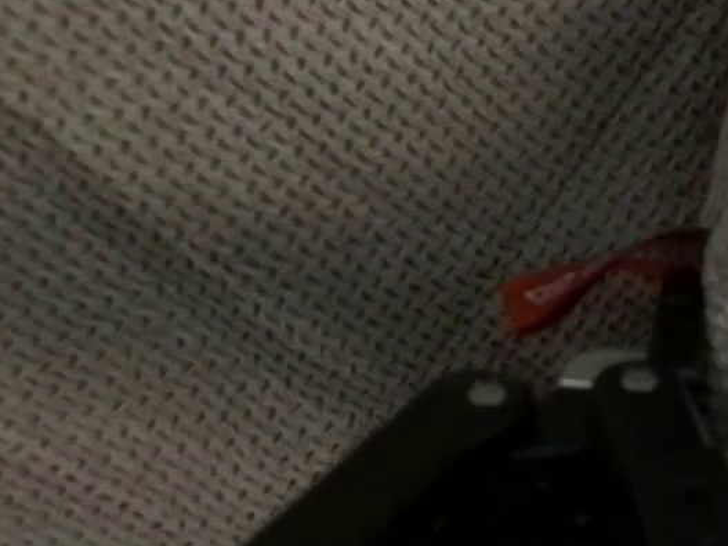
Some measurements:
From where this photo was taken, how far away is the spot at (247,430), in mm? 233 millimeters.
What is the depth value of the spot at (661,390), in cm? 11.7 centimeters.
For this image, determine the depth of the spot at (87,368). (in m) 0.226 meters.
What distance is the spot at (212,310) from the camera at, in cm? 22.4 centimeters.
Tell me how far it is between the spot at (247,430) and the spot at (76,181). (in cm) 6.5 centimeters.
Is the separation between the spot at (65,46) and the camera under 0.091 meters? No.
